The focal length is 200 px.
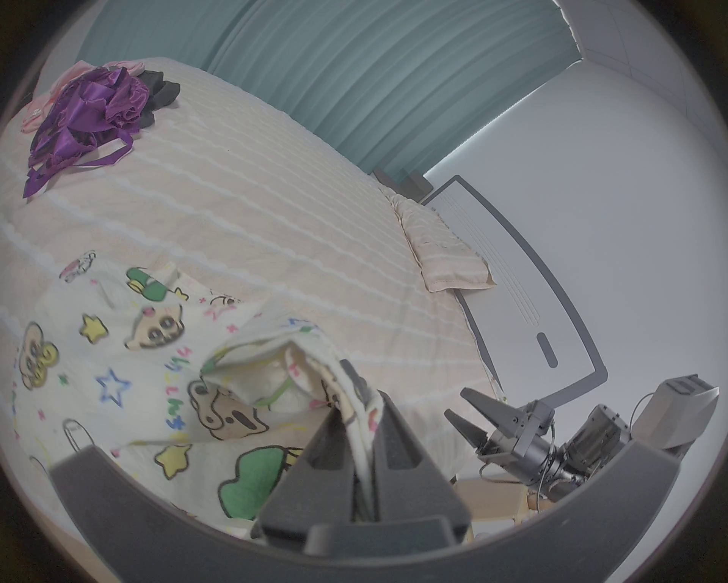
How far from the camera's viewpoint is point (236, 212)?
10.36 inches

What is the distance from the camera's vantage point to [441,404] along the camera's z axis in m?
0.376

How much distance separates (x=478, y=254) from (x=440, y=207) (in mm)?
514

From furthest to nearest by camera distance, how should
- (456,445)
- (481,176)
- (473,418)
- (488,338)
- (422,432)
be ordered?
(481,176)
(488,338)
(473,418)
(456,445)
(422,432)

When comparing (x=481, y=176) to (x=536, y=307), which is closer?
(x=536, y=307)

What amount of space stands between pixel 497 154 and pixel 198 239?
1654 millimetres

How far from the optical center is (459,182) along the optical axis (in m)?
1.195

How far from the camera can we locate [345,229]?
48.9cm

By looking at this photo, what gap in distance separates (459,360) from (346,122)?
151.3 centimetres

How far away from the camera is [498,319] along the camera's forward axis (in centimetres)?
78.0

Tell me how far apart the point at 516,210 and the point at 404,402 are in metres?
1.127

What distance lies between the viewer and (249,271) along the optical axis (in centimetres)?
23.4

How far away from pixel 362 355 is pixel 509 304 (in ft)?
2.642

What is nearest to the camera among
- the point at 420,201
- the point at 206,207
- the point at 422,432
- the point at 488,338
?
the point at 206,207

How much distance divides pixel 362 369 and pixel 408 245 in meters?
0.631

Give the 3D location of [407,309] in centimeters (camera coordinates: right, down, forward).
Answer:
(11.0, 4.5, 48.2)

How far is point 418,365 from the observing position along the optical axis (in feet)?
1.280

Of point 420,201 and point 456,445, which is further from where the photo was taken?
point 420,201

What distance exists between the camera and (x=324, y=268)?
345mm

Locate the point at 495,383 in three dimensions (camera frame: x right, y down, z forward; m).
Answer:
(0.551, 0.386, 0.682)

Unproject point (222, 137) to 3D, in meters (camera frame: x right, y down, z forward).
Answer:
(-0.335, -0.368, 0.327)

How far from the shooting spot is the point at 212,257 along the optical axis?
203mm

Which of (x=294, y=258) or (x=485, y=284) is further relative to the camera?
(x=485, y=284)
